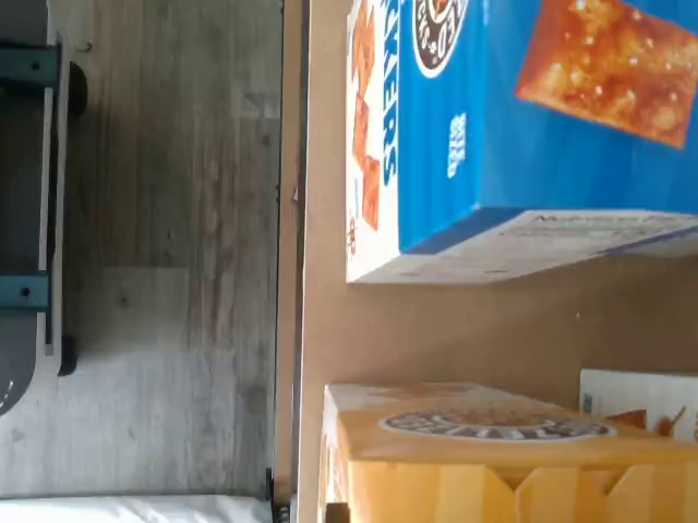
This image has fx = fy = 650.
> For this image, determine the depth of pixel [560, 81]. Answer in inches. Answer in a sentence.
Relative to the camera, pixel [560, 81] sits at a depth of 5.0 in.
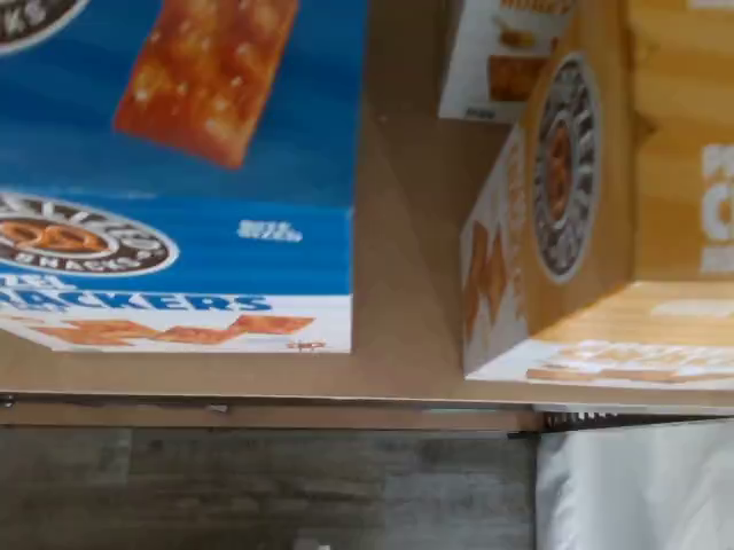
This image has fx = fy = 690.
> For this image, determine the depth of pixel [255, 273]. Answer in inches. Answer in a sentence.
Relative to the camera, pixel [255, 273] sits at a depth of 7.2 in.
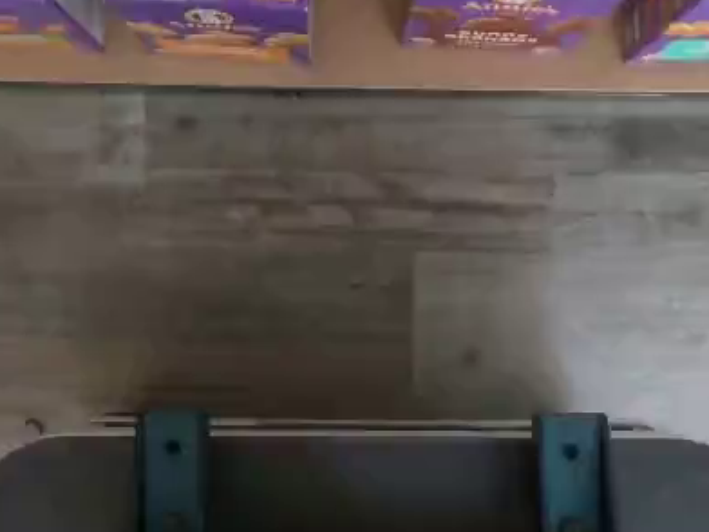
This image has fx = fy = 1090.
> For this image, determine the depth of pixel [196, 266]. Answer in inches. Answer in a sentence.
Relative to the camera, pixel [196, 266] sits at a depth of 39.2 in.
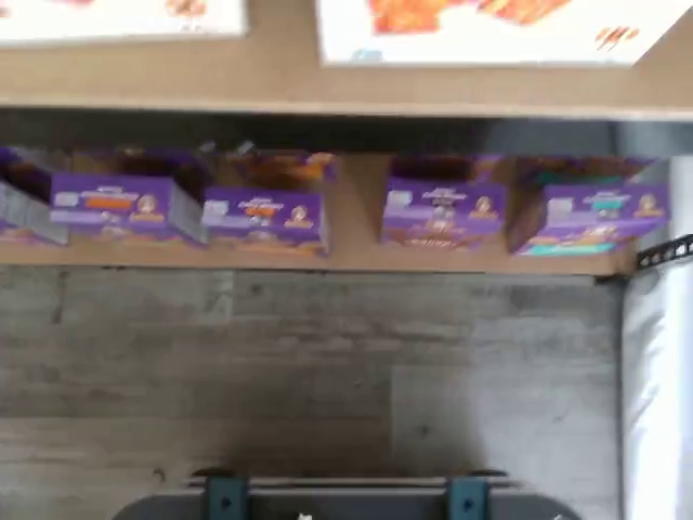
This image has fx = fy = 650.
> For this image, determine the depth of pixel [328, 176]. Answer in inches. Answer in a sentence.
Relative to the camera, pixel [328, 176] sits at a depth of 36.4 in.
